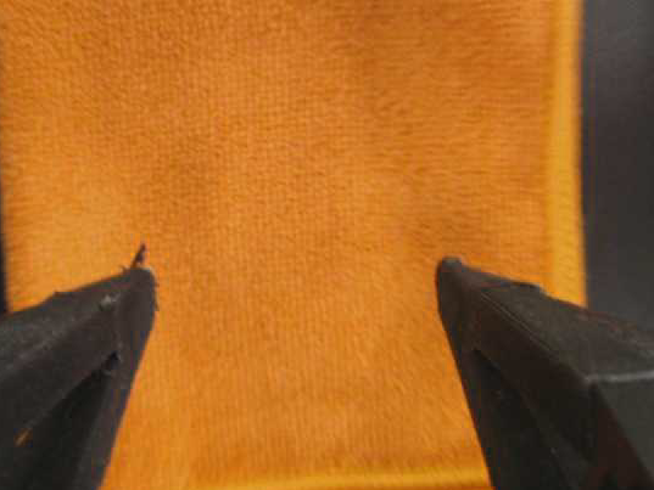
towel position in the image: (x=301, y=179)
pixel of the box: box not found
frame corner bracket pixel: not in view
